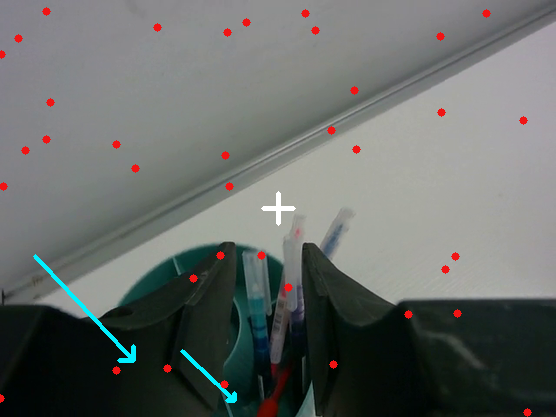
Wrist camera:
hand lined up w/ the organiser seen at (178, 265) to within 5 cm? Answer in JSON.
{"answer": false}

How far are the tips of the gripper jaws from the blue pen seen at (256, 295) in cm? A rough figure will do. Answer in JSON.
{"answer_cm": 7}

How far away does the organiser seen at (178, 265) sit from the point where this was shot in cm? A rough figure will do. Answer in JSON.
{"answer_cm": 26}

